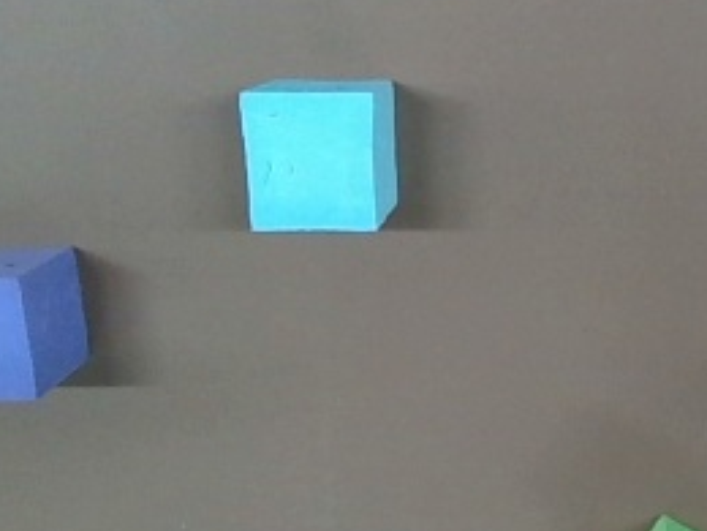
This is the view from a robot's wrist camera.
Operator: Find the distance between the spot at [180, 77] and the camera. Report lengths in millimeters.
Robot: approx. 544 millimeters
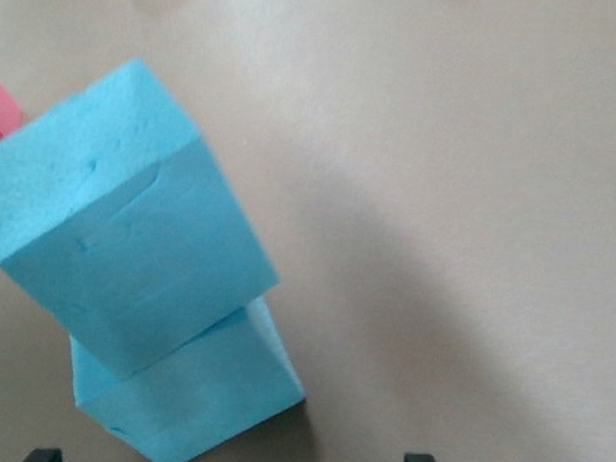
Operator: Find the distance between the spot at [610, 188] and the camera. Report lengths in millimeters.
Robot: approx. 244 millimeters
